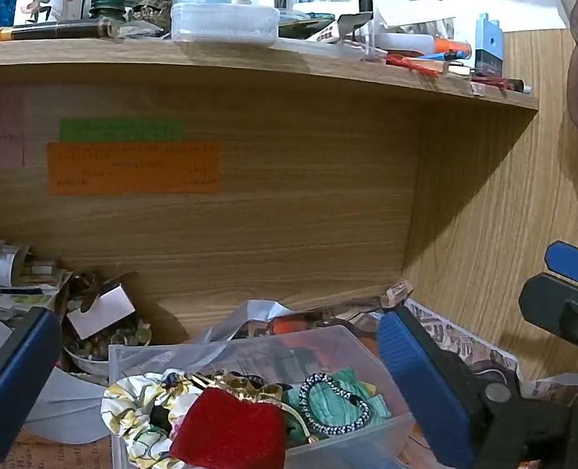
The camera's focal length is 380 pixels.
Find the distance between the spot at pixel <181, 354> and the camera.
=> 354 millimetres
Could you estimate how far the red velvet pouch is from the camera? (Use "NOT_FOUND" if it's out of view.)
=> 241 millimetres
